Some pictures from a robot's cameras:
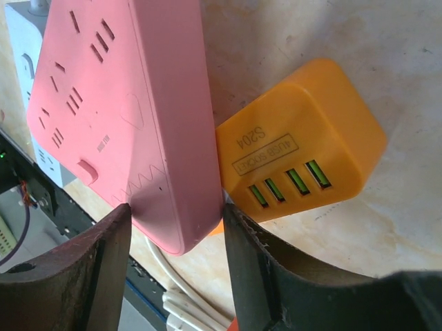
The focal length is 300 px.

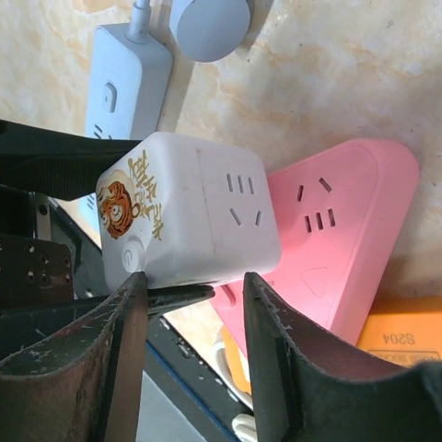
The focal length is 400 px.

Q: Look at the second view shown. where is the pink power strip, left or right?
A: right
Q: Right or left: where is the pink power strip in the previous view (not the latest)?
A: left
